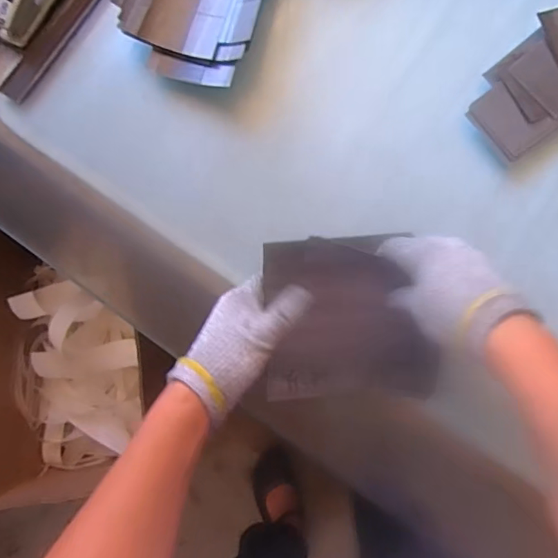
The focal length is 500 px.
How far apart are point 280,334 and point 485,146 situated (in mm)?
292

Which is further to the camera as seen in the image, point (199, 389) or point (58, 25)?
point (58, 25)

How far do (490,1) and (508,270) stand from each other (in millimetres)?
300

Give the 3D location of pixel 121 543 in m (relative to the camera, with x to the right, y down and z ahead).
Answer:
(-0.099, 0.166, 0.333)

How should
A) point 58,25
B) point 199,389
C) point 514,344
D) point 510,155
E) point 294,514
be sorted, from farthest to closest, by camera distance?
1. point 294,514
2. point 58,25
3. point 510,155
4. point 199,389
5. point 514,344

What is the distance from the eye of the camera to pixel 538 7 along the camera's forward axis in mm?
529

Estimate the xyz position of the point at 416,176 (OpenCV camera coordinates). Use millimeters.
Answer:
(141, -105, 506)

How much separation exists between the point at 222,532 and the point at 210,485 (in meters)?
0.11

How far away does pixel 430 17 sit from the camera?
20.88 inches

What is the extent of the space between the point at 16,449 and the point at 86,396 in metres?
0.14

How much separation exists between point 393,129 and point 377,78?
5.9cm

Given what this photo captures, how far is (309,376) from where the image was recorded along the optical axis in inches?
18.10

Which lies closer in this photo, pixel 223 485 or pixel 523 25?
pixel 523 25

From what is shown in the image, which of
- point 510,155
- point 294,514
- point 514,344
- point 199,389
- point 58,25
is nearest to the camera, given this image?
point 514,344

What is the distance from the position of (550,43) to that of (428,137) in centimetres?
17.3

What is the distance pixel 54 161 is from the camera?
1.726 ft

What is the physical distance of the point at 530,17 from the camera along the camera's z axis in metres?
0.53

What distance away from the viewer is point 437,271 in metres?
0.37

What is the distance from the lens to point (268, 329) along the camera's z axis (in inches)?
15.90

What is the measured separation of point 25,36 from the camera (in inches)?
21.43

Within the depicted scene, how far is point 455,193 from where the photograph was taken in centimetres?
50.4

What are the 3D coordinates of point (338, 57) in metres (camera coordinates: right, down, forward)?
(0.064, -0.239, 0.528)

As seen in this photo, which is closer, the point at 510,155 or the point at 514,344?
the point at 514,344
